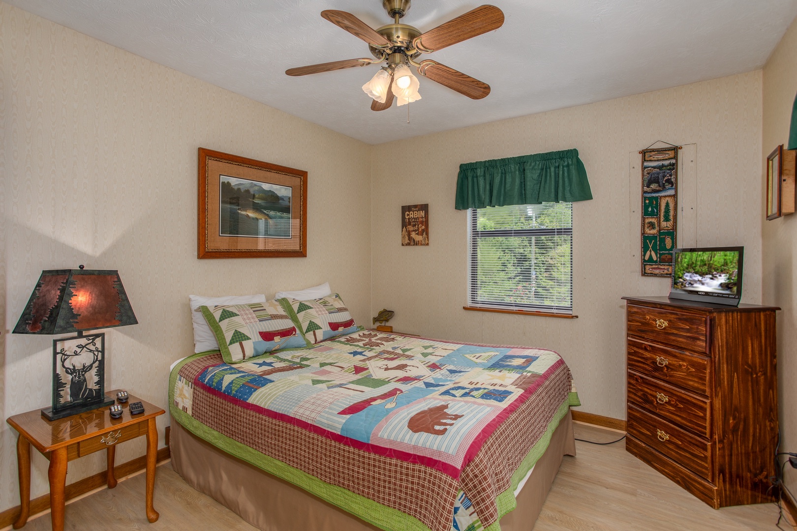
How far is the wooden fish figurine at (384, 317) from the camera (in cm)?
428.9
